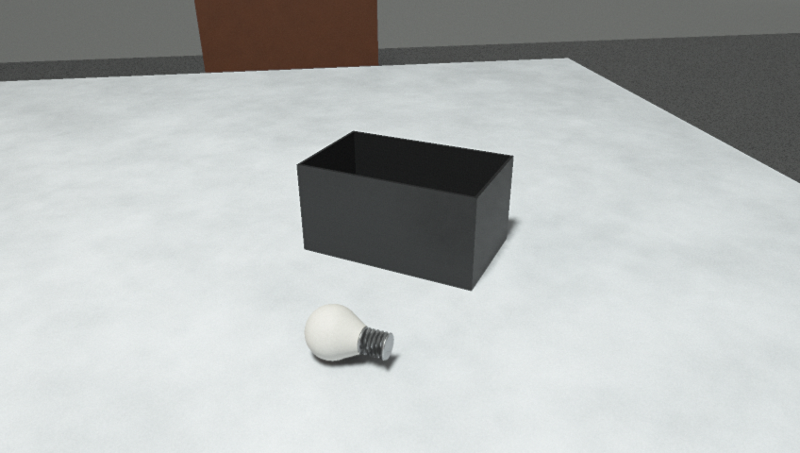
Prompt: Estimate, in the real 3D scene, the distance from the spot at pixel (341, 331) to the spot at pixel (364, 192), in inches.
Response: 3 in

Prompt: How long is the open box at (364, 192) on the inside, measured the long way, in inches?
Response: 4 in

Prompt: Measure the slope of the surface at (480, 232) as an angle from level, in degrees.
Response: 90°

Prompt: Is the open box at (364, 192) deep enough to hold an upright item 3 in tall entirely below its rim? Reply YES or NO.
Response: NO

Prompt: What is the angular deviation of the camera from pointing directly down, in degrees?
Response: 62°

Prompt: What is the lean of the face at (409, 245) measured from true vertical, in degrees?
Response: 0°

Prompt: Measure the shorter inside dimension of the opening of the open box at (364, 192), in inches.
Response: 2 in

